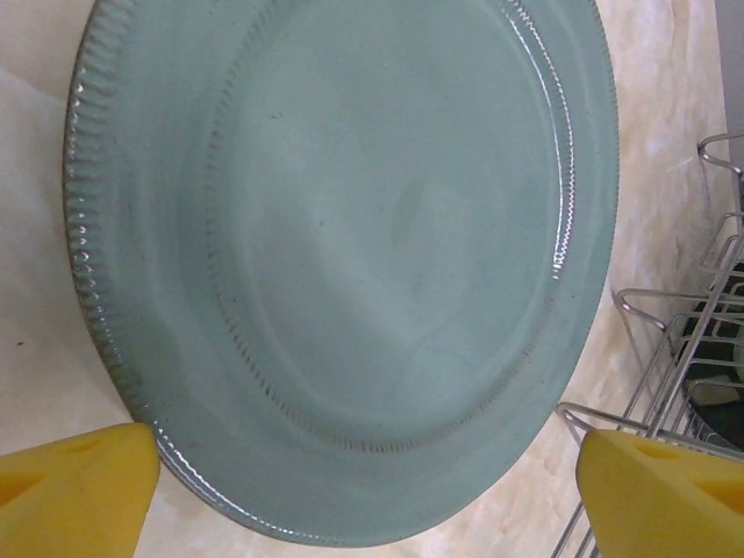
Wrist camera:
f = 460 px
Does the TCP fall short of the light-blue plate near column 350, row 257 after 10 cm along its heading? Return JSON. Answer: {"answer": false}
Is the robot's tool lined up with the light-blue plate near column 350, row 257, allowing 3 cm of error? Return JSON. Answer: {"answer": true}
